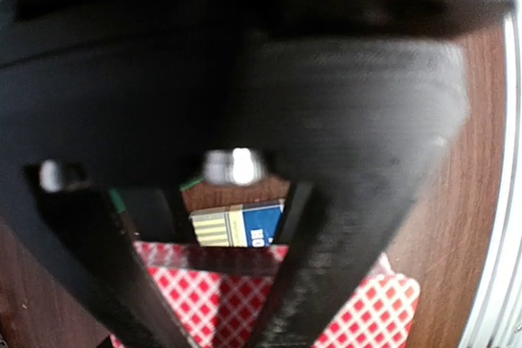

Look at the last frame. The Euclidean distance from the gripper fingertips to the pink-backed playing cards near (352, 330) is 4.3 cm.
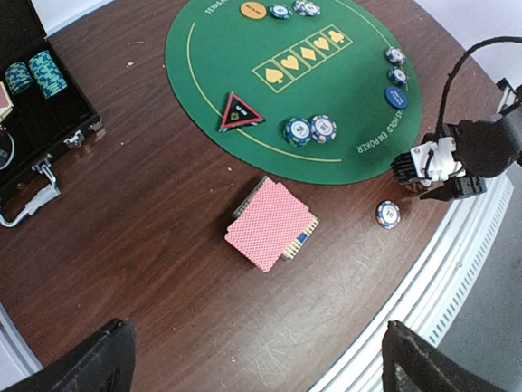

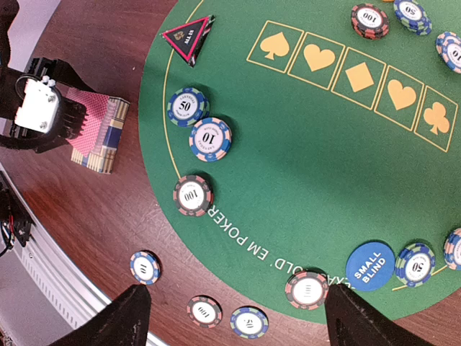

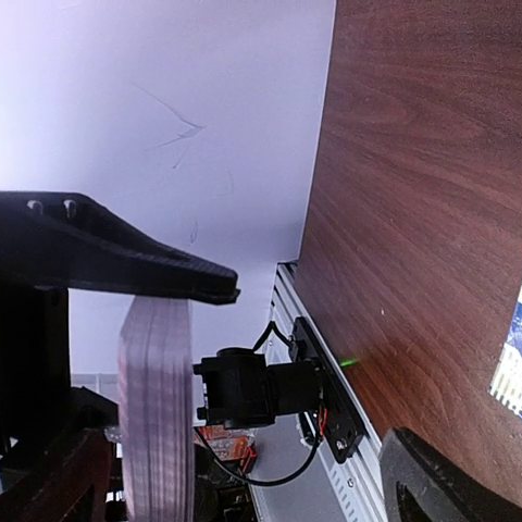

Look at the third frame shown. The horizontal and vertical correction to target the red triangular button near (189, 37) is 5.3 cm to the left and 12.6 cm up.
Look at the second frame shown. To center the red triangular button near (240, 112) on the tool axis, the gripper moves 2.3 cm to the left and 0.4 cm up.
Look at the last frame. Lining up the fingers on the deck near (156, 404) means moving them 1.6 cm to the left and 4.0 cm up.
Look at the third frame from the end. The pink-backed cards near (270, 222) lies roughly 26.2 cm from the fingertips.
